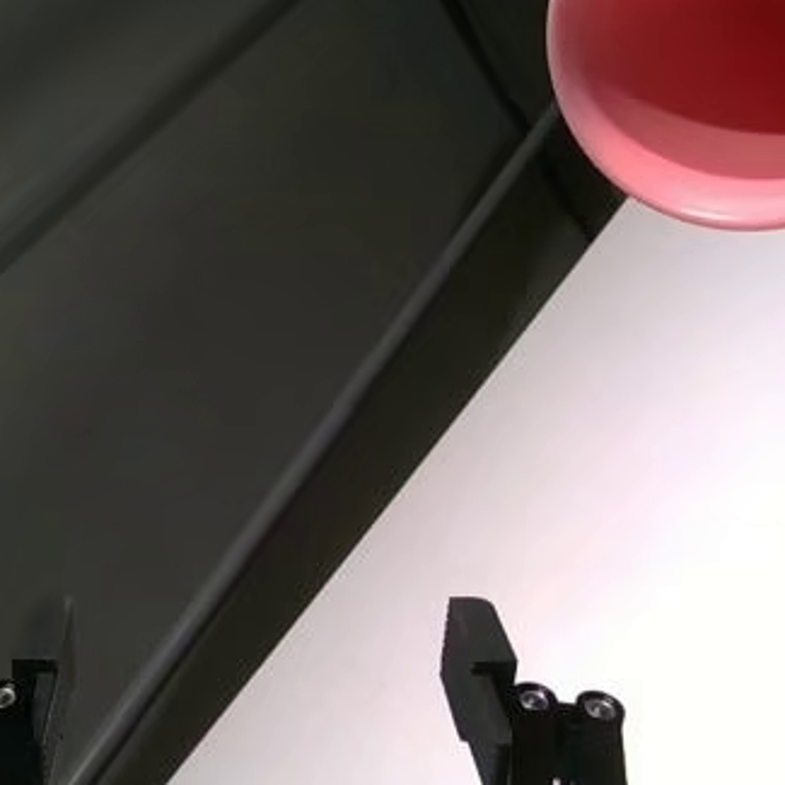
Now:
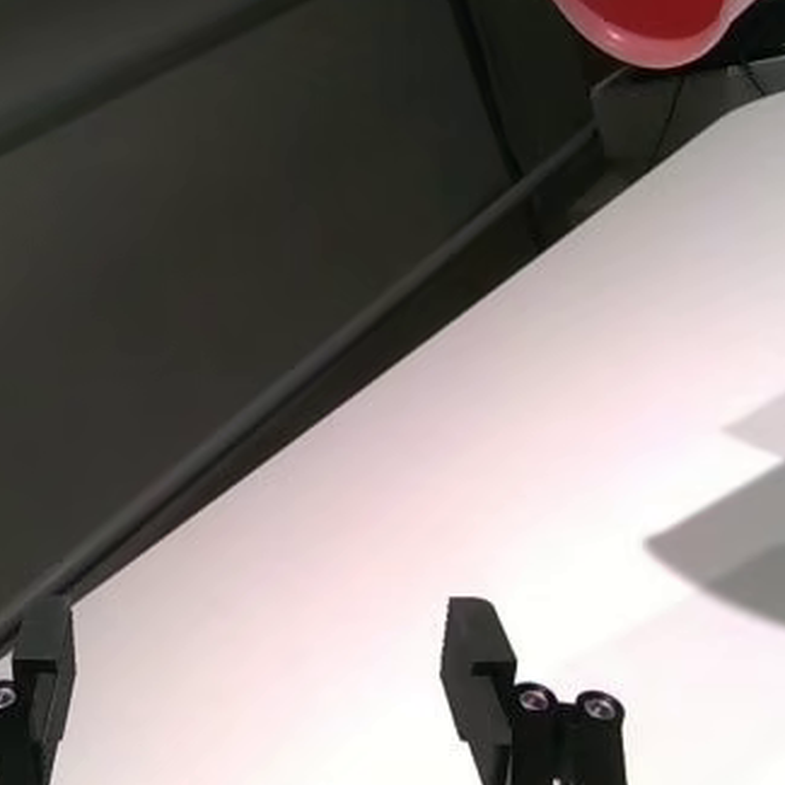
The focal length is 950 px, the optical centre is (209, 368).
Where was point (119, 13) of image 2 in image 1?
[105, 59]
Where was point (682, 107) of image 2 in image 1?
hidden
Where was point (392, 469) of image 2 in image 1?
[519, 507]
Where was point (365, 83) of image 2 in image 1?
[357, 70]
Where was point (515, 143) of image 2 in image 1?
[513, 90]
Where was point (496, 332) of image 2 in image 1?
[580, 334]
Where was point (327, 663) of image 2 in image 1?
hidden
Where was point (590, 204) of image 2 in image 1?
hidden
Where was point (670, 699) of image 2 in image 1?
out of view
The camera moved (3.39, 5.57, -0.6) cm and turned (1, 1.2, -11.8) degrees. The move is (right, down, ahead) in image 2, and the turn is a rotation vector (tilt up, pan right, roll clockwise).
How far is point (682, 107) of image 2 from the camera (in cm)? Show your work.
Same point in image 1: hidden, so can't triangulate
Depth: about 114.1 cm
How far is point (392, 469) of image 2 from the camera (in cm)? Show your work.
Same point in image 1: (519, 507)
Lens distortion: small
Without the rotation = (519, 507) rotated by (-1, -1.2, 11.8) degrees = (462, 581)
Parallax in y = 581 - 469 = 112 px
Pixels from centre = 581 - 368 = 213 px
Depth = (focal length * move down - pixels from centre * move ahead) / parallax = (950 * 5.57 - 213 * (-0.6)) / 112 = (5291.5 - (-127.8)) / 112 = 5419.3 / 112 = 48.4 cm
